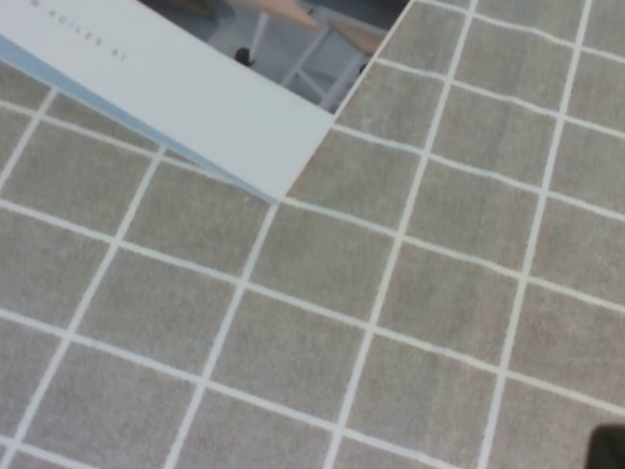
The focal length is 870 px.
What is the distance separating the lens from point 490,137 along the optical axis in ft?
1.167

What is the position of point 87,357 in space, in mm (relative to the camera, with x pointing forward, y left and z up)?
(292, 76, -42)

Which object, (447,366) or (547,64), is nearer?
(447,366)

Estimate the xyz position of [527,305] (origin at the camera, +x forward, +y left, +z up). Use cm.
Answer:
(31.9, -7.8, -2.6)

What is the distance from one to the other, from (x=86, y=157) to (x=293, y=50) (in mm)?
97

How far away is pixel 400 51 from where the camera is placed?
373 millimetres

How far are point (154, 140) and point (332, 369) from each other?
0.115m

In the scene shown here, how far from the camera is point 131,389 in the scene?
0.288 m

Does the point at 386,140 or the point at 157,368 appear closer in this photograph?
the point at 157,368

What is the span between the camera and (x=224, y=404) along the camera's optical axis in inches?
11.38

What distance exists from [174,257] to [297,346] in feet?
0.182

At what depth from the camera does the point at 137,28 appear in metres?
0.355

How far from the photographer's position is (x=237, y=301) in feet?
1.011

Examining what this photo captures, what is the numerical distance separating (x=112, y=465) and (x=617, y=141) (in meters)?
0.235

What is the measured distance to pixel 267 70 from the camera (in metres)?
0.357

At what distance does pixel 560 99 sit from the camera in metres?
0.369

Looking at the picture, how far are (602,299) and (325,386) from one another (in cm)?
11.0

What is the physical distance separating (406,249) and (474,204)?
0.035 m

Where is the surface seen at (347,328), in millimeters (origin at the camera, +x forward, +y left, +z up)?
(307, -12, -33)

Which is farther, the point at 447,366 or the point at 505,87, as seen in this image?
the point at 505,87

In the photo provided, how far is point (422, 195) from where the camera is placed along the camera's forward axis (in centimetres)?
33.9
